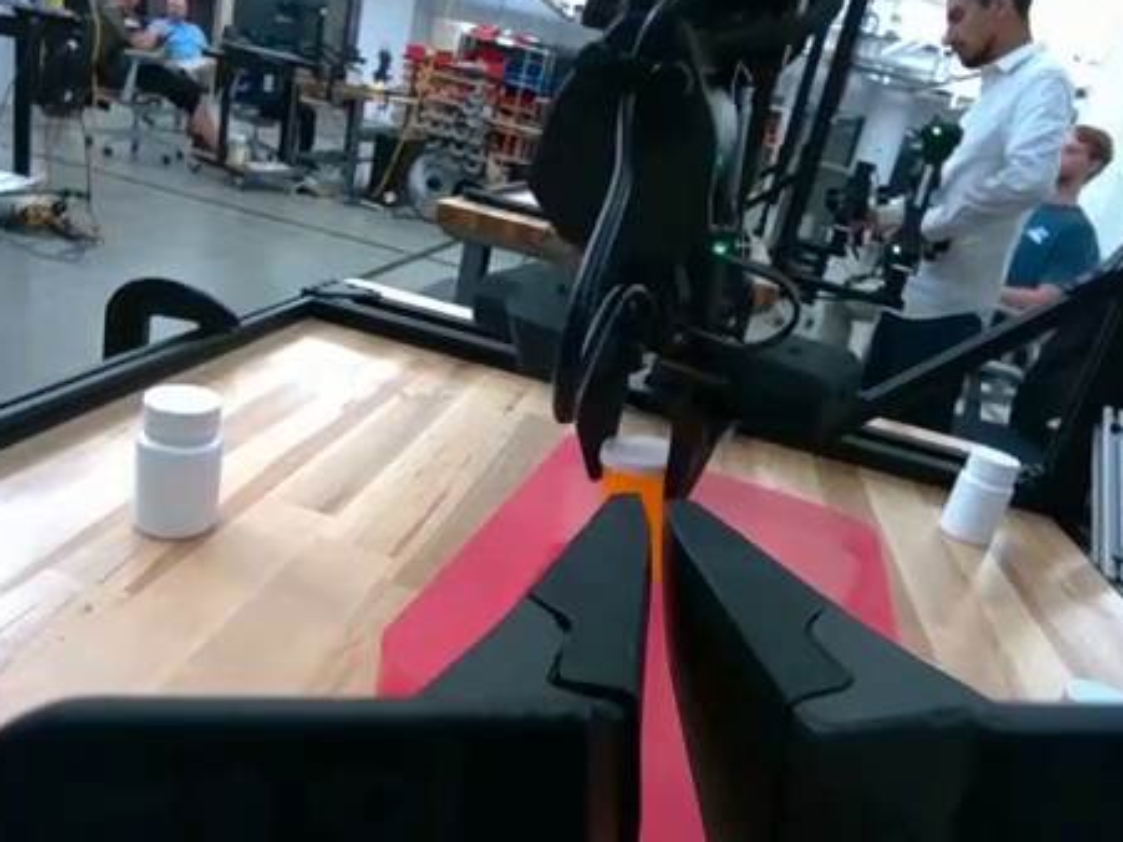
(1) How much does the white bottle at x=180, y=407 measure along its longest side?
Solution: 0.078 meters
